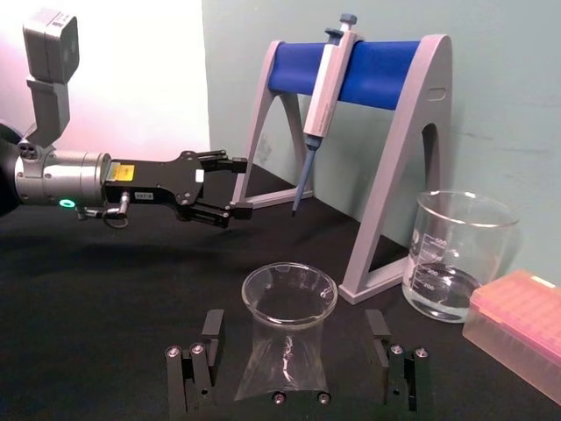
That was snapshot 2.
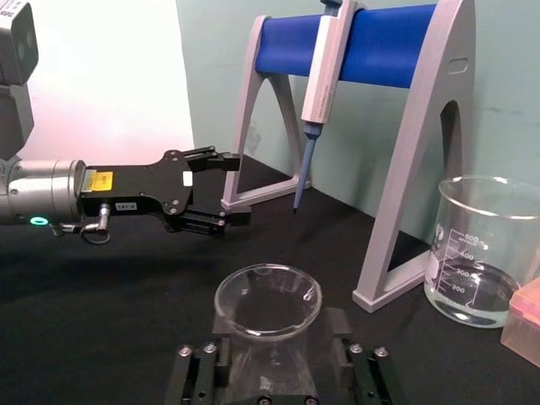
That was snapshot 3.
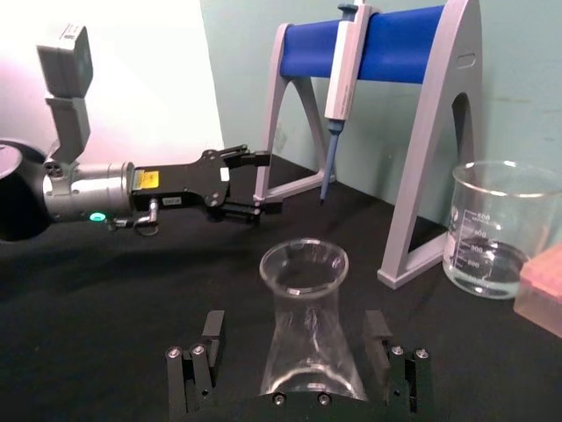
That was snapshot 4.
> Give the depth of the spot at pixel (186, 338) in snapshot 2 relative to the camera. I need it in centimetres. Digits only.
33
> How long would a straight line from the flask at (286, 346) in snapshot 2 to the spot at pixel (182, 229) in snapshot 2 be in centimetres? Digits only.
41
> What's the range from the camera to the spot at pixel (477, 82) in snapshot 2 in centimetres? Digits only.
38
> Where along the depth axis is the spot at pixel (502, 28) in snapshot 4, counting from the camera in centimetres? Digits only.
35
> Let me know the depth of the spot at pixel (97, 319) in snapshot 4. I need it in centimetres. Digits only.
36
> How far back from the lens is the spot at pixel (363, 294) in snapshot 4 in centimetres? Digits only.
37
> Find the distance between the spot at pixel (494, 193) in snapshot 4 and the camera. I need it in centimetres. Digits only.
30
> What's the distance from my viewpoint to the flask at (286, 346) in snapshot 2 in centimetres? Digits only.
15
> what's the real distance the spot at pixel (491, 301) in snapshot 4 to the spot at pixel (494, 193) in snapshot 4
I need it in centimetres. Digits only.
12
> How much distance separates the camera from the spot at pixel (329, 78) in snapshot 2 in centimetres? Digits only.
39
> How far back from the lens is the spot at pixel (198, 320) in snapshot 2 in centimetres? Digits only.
35
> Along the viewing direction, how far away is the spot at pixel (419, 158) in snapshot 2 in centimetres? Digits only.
45
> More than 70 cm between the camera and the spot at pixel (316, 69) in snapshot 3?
No.
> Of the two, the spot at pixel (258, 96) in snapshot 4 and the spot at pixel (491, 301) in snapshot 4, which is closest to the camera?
spot at pixel (491, 301) in snapshot 4
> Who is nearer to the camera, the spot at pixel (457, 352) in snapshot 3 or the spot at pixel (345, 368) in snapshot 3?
spot at pixel (345, 368) in snapshot 3
